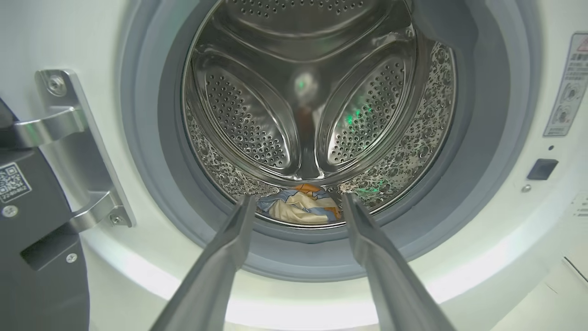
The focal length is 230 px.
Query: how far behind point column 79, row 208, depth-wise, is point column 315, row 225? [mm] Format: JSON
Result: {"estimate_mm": 160}
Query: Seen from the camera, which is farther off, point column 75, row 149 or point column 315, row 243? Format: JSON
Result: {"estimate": "point column 315, row 243"}
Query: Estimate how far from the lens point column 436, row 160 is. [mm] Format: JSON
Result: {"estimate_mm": 262}
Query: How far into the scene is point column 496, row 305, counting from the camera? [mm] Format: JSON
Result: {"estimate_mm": 304}
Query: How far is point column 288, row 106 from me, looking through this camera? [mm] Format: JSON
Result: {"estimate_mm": 493}
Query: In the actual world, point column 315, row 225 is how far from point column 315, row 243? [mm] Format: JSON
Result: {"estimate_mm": 45}
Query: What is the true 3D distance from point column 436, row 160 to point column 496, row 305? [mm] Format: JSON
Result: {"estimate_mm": 239}
